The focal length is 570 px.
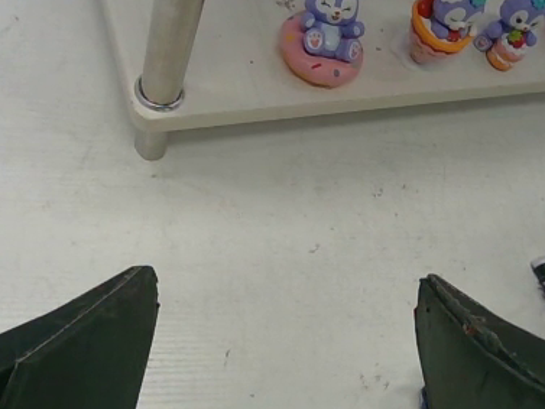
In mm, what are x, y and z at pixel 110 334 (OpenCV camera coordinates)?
(-32, 26, 115)

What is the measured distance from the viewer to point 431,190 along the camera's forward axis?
47.3 centimetres

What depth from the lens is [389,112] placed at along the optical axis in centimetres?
49.6

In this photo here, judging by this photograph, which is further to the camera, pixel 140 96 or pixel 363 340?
pixel 363 340

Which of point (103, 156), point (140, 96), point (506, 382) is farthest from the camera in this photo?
point (103, 156)

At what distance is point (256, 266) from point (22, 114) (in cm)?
19.1

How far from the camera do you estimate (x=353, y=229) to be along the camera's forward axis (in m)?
0.435

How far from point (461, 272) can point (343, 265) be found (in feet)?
0.340

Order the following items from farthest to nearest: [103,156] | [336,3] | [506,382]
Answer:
[103,156] → [336,3] → [506,382]

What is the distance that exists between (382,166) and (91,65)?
0.238 meters

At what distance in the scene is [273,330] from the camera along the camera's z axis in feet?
1.257

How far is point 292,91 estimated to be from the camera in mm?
389

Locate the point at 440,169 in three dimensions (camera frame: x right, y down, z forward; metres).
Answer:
(0.145, -0.030, 0.485)

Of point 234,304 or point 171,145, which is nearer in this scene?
point 234,304

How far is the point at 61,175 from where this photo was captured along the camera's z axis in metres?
0.387

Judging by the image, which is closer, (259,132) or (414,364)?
(414,364)

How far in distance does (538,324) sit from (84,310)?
0.427 metres

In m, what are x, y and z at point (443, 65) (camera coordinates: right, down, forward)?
(0.135, -0.110, 0.446)

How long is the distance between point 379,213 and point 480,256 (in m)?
0.094

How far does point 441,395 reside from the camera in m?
0.119

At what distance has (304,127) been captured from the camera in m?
0.462

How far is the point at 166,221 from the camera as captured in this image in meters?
0.394

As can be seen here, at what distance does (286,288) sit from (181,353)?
0.085 m
